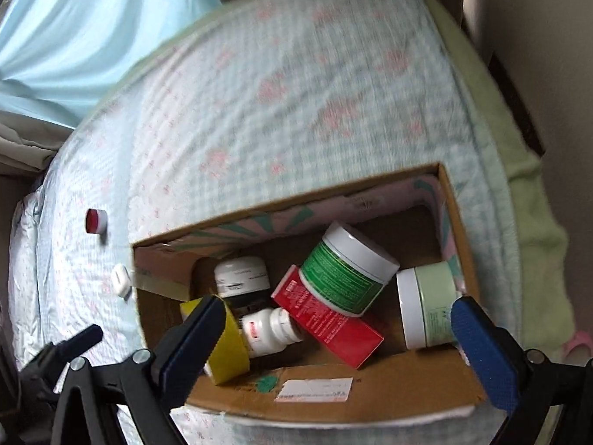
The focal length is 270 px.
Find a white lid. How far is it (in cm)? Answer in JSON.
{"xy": [359, 250], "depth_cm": 18.5}
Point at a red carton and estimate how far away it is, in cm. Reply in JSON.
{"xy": [347, 336], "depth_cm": 20.3}
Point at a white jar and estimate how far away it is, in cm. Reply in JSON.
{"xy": [269, 331], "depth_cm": 22.0}
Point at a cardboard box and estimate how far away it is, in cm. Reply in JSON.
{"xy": [400, 383], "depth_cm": 16.7}
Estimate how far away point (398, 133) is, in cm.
25.5
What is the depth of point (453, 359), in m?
0.173
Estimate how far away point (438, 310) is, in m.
0.165
